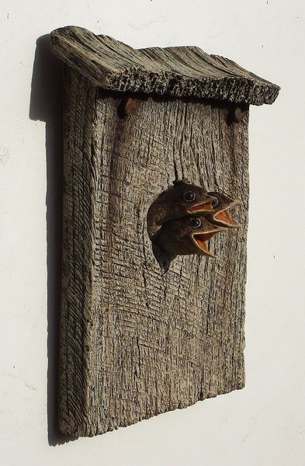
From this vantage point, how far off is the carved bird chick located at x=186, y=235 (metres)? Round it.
0.85 metres
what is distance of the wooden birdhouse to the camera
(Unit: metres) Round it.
0.86 metres
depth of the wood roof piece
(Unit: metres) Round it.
0.83 metres
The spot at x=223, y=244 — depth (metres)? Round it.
0.93 metres
